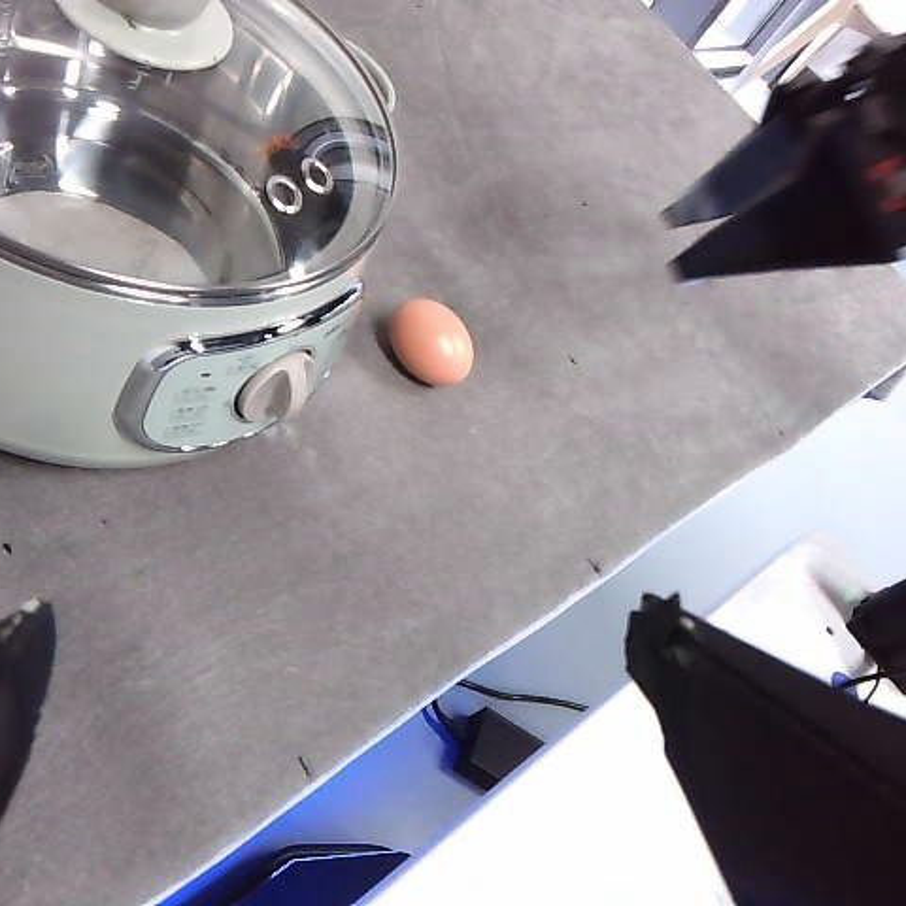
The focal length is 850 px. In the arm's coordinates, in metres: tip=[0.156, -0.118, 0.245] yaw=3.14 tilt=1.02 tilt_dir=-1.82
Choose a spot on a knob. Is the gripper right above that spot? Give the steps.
Knob: pixel (280, 387)
Spot straight below the gripper: (107, 886)
Gap right in the image ≈ 0.031 m
Gap up in the image ≈ 0.179 m
Image right, in the arm's axes = (cos(yaw), sin(yaw)) = (cos(3.14), sin(3.14)) = (-1.000, 0.002)
Image up, in the arm's axes = (-sin(yaw), cos(yaw)) = (-0.002, -1.000)
Move = gap right × image right + gap up × image up = 0.031 × (-1.000, 0.002) + 0.179 × (-0.002, -1.000) = (-0.031, -0.179) m
New position = tip + move = (0.156, -0.118) + (-0.031, -0.179) = (0.125, -0.297) m
Distance to move = √((-0.031)² + (-0.179)²) = 0.182 m
Lined up (within 0.02 m)? 0.182 ≥ 0.02, so no
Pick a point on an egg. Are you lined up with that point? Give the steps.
Egg: pixel (431, 338)
Spot straight below the gripper: (107, 886)
Gap right in the image ≈ 0.144 m
Gap up in the image ≈ 0.303 m
Image right, in the arm's axes = (cos(yaw), sin(yaw)) = (cos(3.14), sin(3.14)) = (-1.000, 0.002)
Image up, in the arm's axes = (-sin(yaw), cos(yaw)) = (-0.002, -1.000)
Move = gap right × image right + gap up × image up = 0.144 × (-1.000, 0.002) + 0.303 × (-0.002, -1.000) = (-0.145, -0.303) m
New position = tip + move = (0.156, -0.118) + (-0.145, -0.303) = (0.011, -0.421) m
Distance to move = √((-0.145)² + (-0.303)²) = 0.336 m
Lined up (within 0.02 m)? 0.336 ≥ 0.02, so no
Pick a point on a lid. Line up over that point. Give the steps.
Lid: pixel (229, 180)
Spot straight below the gripper: (107, 886)
Gap right in the image ≈ 0.004 m
Gap up in the image ≈ 0.336 m
Image right, in the arm's axes = (cos(yaw), sin(yaw)) = (cos(3.14), sin(3.14)) = (-1.000, 0.002)
Image up, in the arm's axes = (-sin(yaw), cos(yaw)) = (-0.002, -1.000)
Move = gap right × image right + gap up × image up = 0.004 × (-1.000, 0.002) + 0.336 × (-0.002, -1.000) = (-0.005, -0.336) m
New position = tip + move = (0.156, -0.118) + (-0.005, -0.336) = (0.151, -0.454) m
Distance to move = √((-0.005)² + (-0.336)²) = 0.336 m
Already lined up (within 0.02 m)? 0.336 ≥ 0.02, so no
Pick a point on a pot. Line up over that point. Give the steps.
Pot: pixel (87, 221)
Spot straight below the gripper: (107, 886)
Gap right in the image ≈ -0.063 m
Gap up in the image ≈ 0.321 m
Image right, in the arm's axes = (cos(yaw), sin(yaw)) = (cos(3.14), sin(3.14)) = (-1.000, 0.002)
Image up, in the arm's axes = (-sin(yaw), cos(yaw)) = (-0.002, -1.000)
Move = gap right × image right + gap up × image up = -0.063 × (-1.000, 0.002) + 0.321 × (-0.002, -1.000) = (0.062, -0.321) m
New position = tip + move = (0.156, -0.118) + (0.062, -0.321) = (0.218, -0.439) m
Distance to move = √(0.062² + (-0.321)²) = 0.327 m
Already lined up (within 0.02 m)? 0.327 ≥ 0.02, so no
